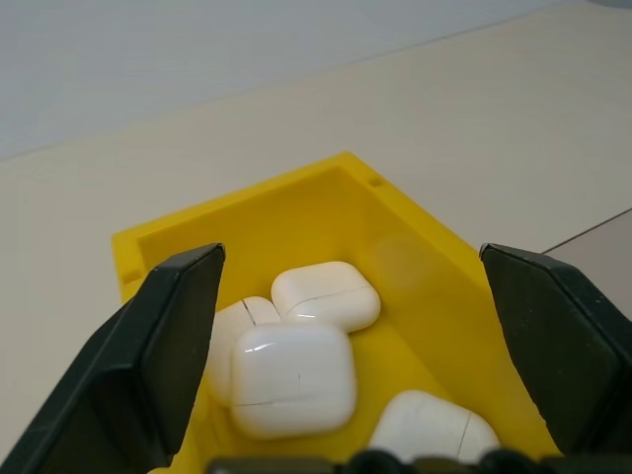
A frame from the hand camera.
> Quick one: the bin seen at (x=400, y=341) nearer the lens than pixel (x=345, y=424)? Write 1 for yes and 0 for no.
0
> Okay, pixel (x=302, y=298) versus pixel (x=133, y=263): which one's closer to the camera?
Pixel (x=133, y=263).
> Am I right that pixel (x=150, y=113) is closer to the camera than pixel (x=198, y=308), or not? Write 1 for yes and 0 for no.
0
> Quick one: depth of pixel (x=159, y=308)? I need it in centimeters.
6.6 cm.
> Pixel (x=205, y=209) is how far from the camera? I need it in centimeters.
17.5 cm.
> How long would a straight line from pixel (x=198, y=308) to the bin seen at (x=400, y=341) be? I need it in centimeters.
14.5 cm.
> Distance between pixel (x=345, y=424) and pixel (x=205, y=209) please
I need it in centimeters.
11.3 cm.
